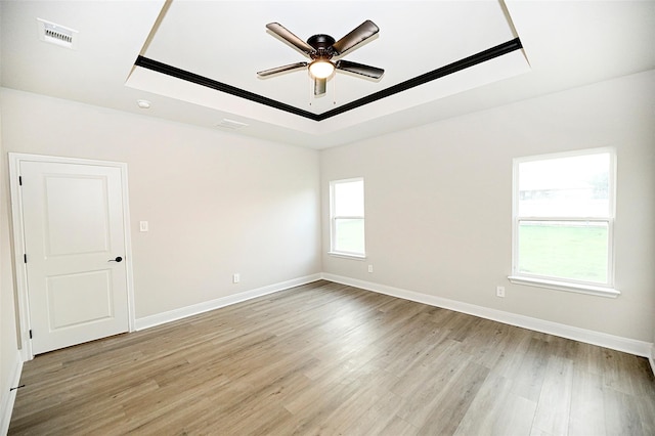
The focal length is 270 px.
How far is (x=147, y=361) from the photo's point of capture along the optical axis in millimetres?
2701

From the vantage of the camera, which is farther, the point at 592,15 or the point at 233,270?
the point at 233,270

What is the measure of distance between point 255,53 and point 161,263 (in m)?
2.87

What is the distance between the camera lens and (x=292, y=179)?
520cm

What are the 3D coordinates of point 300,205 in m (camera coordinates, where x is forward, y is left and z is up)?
(5.35, 0.54, 0.25)

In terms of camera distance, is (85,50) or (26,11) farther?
(85,50)

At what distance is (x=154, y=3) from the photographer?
1715 mm

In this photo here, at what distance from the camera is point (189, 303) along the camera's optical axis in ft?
12.8

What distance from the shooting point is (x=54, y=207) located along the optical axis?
2.92m

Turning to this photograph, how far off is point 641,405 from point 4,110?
603 cm

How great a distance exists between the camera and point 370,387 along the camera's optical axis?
88.7 inches

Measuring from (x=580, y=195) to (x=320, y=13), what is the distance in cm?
325

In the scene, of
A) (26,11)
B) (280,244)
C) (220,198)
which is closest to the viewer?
(26,11)

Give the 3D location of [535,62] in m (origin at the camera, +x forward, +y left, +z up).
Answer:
(2.42, -1.86, 1.39)

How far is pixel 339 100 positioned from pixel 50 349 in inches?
177

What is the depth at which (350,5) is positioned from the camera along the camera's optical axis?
206 cm

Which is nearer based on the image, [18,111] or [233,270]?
[18,111]

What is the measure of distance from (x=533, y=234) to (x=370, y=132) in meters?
2.67

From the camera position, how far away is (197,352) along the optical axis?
287cm

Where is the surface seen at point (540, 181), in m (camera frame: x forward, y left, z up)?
(3.20, -2.53, 0.43)

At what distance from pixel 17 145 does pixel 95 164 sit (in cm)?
61

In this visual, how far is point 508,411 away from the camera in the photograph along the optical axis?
196 centimetres

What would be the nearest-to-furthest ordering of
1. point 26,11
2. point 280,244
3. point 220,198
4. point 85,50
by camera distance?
point 26,11
point 85,50
point 220,198
point 280,244
